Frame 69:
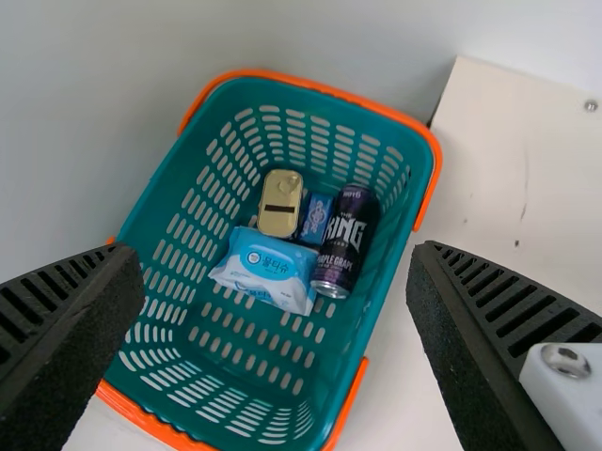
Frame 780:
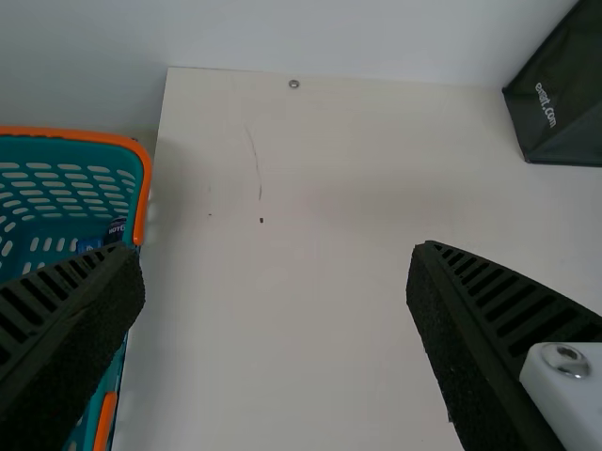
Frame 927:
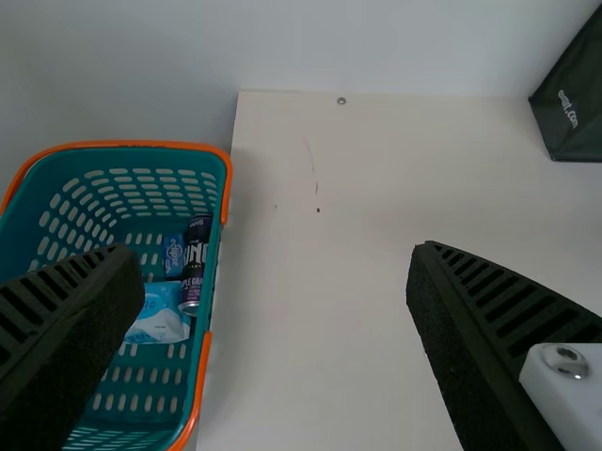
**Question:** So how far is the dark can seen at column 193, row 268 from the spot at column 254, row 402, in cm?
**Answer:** Approximately 22.5 cm.

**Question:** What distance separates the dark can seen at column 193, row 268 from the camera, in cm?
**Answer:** Approximately 54.6 cm.

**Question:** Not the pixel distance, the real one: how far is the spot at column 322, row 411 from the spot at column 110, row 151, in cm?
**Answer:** Approximately 43.1 cm.

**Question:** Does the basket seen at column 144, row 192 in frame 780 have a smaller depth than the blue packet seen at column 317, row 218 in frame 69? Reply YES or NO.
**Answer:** YES.

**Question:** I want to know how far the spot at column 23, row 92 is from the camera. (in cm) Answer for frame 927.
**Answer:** Approximately 57.6 cm.

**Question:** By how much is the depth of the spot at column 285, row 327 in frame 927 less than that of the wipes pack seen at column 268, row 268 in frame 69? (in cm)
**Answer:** 6.6 cm.

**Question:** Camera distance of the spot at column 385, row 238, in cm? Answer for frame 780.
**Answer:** Approximately 42.6 cm.

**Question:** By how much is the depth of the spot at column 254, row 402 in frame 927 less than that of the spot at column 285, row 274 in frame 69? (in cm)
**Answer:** 9.9 cm.

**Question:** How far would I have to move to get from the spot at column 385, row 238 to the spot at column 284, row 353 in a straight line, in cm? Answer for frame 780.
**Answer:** Approximately 17.1 cm.

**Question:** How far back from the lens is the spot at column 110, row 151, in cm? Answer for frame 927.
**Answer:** Approximately 50.4 cm.

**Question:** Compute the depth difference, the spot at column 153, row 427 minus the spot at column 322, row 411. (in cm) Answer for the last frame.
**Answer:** Approximately 10.0 cm.

